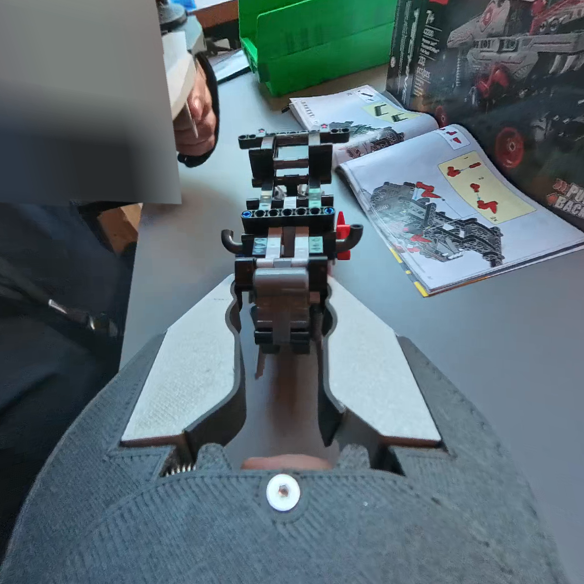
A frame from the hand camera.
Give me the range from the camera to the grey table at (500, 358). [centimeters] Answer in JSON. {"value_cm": 17.2}
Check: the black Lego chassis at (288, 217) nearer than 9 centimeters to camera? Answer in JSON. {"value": false}
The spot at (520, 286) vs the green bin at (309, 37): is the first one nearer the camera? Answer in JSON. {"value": true}
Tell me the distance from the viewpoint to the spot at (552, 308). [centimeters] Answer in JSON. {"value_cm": 18.7}
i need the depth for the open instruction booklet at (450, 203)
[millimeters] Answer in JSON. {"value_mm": 260}
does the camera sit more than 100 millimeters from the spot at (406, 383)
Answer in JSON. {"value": false}
